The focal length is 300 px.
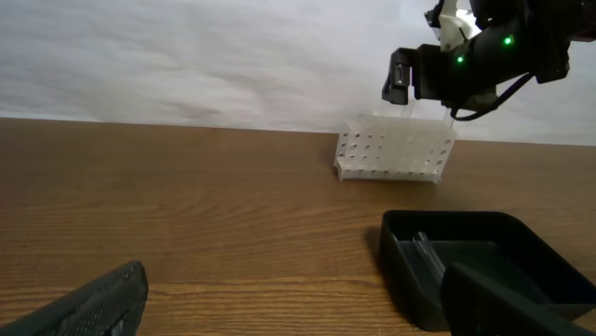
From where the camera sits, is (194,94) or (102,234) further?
(194,94)

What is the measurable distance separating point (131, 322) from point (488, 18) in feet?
1.181

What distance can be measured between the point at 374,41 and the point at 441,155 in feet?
0.825

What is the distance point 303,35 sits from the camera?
0.556 metres

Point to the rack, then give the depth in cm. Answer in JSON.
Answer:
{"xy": [396, 149], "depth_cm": 48.5}

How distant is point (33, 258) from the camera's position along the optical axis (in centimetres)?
30.3

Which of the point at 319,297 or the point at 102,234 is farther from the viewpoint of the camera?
the point at 102,234

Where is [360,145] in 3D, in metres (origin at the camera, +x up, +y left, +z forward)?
(0.038, -0.108, 0.476)

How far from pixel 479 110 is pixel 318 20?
0.341m

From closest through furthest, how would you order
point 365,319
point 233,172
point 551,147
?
point 365,319, point 233,172, point 551,147

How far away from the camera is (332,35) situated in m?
0.561

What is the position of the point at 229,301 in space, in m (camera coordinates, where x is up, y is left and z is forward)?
(-0.125, 0.060, 0.286)

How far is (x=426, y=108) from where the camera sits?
65.9 cm

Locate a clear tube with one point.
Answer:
[426,252]

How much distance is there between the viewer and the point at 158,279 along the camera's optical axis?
0.298 m

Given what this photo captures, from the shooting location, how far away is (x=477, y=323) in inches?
3.02

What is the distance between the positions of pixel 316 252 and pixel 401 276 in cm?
9.7

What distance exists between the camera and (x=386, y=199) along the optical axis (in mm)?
464

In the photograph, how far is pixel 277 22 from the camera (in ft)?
1.770
